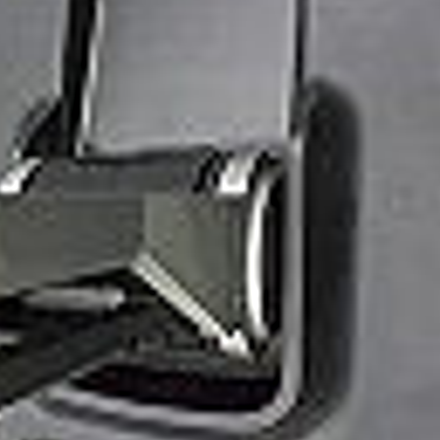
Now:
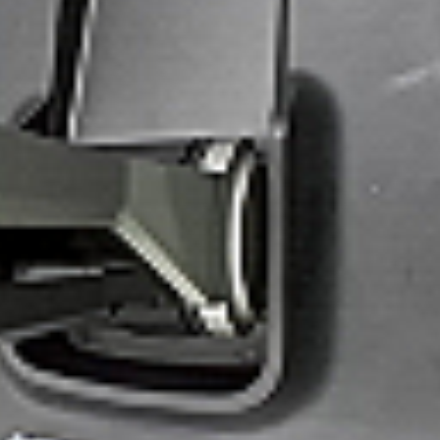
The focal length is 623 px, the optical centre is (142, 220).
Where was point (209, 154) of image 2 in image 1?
[229, 170]
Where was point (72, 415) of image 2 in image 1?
[88, 428]
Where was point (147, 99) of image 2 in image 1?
[159, 102]
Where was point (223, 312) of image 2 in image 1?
[238, 337]
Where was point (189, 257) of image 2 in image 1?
[206, 289]
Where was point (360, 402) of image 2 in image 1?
[378, 422]
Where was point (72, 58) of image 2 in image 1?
[81, 58]
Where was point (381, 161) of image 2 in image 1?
[402, 176]
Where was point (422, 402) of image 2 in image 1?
out of view
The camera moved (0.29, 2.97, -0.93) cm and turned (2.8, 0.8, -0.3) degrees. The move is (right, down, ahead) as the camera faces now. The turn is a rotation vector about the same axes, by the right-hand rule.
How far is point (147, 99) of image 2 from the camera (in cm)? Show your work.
Same point in image 1: (159, 102)
Lens distortion: small
With the camera's turn undone = (159, 102) rotated by (-2.8, -0.8, 0.3) degrees = (151, 133)
Disparity in y = 133 - 99 = 34 px
Pixels from centre = 133 - 220 = -87 px
Depth = (focal length * move down - pixels from centre * move ahead) / disparity = (623 * 2.97 - (-87) * (-0.93)) / 34 = (1850.31 - 80.91) / 34 = 1769.4 / 34 = 52.0 cm
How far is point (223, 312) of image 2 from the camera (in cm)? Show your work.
Same point in image 1: (238, 337)
Lens distortion: small
With the camera's turn undone = (238, 337) rotated by (-2.8, -0.8, 0.3) degrees = (229, 369)
Disparity in y = 369 - 312 = 57 px
Pixels from centre = 369 - 220 = 149 px
Depth = (focal length * move down - pixels from centre * move ahead) / disparity = (623 * 2.97 - 149 * (-0.93)) / 57 = (1850.31 - (-138.57)) / 57 = 1988.88 / 57 = 34.9 cm
